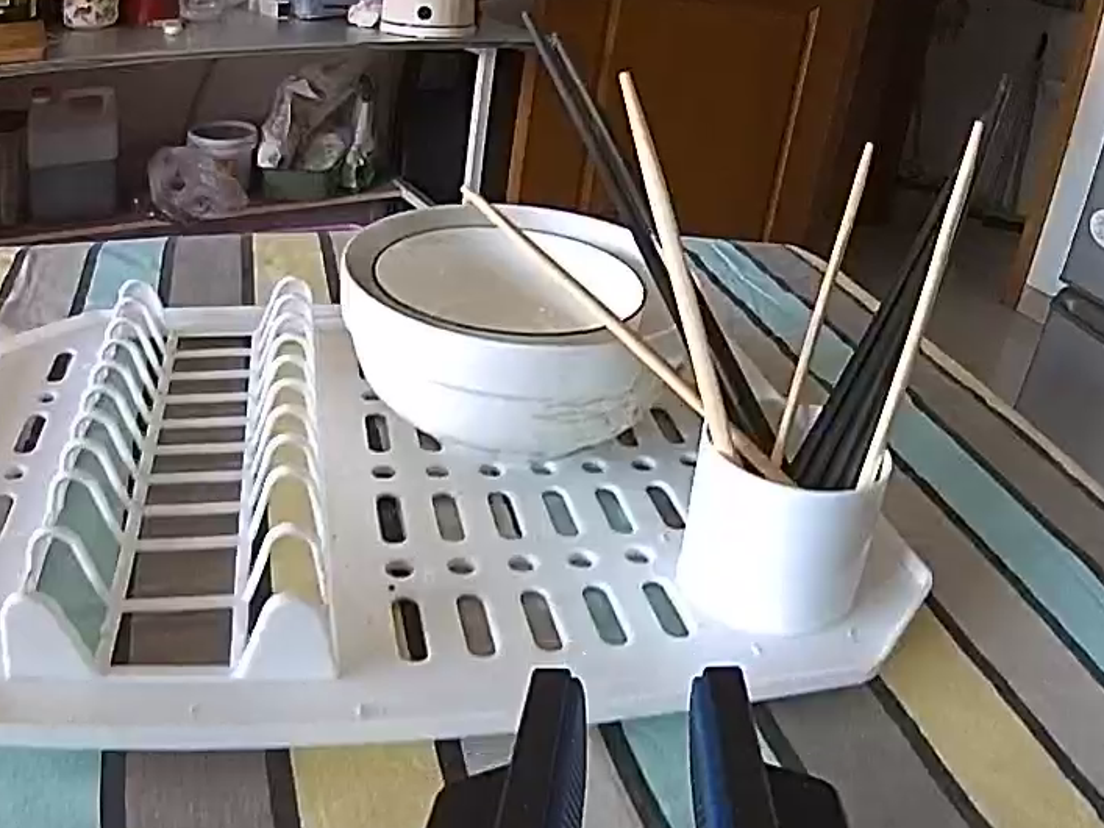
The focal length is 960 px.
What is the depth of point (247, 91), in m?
1.54
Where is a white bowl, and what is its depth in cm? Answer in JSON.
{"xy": [470, 346], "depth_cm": 34.3}
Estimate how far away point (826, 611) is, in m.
0.34
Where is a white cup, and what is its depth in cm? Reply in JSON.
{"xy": [775, 556], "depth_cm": 31.9}
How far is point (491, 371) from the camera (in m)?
0.35
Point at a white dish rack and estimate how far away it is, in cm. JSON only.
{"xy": [167, 528], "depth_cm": 33.0}
